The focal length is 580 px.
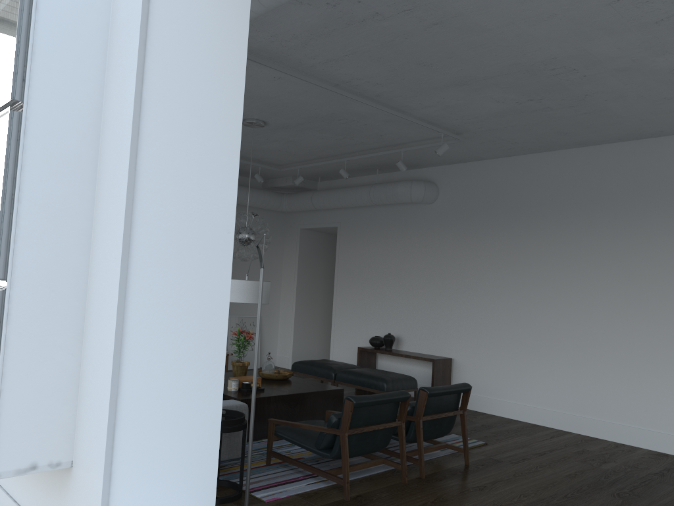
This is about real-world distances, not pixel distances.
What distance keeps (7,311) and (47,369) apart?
31 cm

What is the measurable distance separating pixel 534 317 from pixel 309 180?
4490 millimetres

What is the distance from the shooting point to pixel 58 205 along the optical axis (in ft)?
8.56

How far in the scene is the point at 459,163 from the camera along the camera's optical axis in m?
7.89

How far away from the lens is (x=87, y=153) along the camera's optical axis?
8.85 feet

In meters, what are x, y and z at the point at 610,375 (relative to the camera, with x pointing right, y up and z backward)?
(2.94, -1.32, -6.27)

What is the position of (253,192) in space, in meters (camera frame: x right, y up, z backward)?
(-1.34, 0.97, -9.43)

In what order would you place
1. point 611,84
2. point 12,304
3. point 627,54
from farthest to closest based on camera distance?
point 611,84 > point 627,54 > point 12,304

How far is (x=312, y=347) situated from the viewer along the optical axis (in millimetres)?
10403

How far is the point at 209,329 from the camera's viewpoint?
1.81 meters

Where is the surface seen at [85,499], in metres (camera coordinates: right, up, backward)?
(-1.08, -1.06, -2.52)

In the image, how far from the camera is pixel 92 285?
2.66 meters

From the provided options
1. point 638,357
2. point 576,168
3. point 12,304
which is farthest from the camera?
point 576,168

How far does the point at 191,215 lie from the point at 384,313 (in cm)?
704

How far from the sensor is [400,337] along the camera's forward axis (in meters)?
8.38

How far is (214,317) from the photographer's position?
1.82 m

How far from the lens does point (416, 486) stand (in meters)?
4.38

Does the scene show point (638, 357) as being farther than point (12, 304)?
Yes

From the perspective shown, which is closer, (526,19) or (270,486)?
(526,19)

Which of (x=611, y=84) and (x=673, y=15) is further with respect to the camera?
(x=611, y=84)

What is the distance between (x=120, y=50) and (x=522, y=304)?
18.6ft

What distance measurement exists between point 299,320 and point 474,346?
3.63 meters

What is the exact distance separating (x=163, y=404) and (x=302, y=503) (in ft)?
8.32
